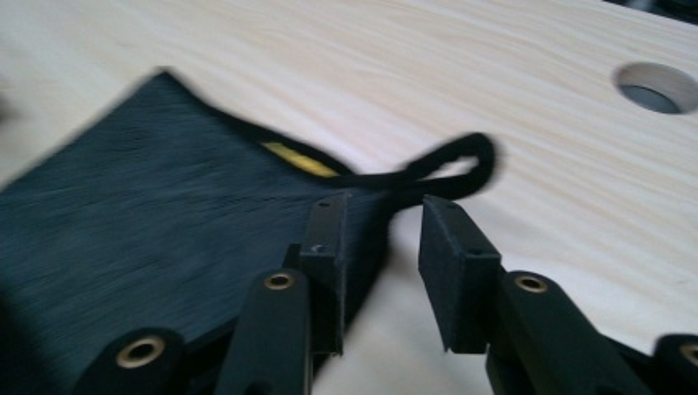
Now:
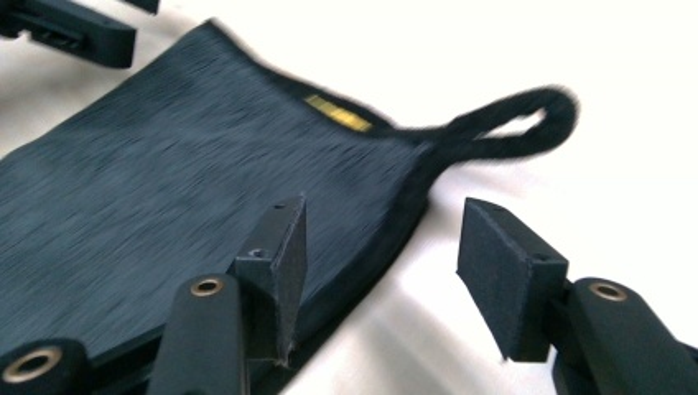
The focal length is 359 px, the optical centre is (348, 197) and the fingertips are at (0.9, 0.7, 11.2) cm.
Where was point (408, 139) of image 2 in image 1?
[367, 184]
